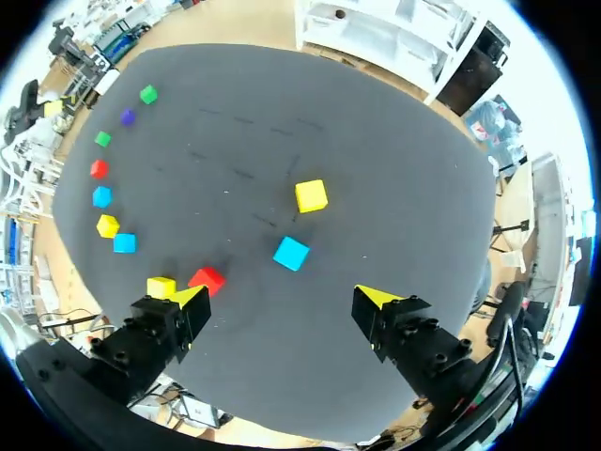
Find the distance between the black tabletop at pixel (376, 142) and the camera.
27.0 cm
Give me the depth of the light-blue cube at pixel (292, 253).
22.1 cm
Depth check: which is nearer the camera, pixel (275, 55) or pixel (312, 236)?
pixel (312, 236)
How far away does pixel (167, 130) sit from the point where this was shot?
29.6 cm
Would you say pixel (393, 77) is behind pixel (360, 376), depth-wise, from the camera's view? (yes/no)
yes
At what distance from the camera does pixel (207, 230) appear?
26.1 cm
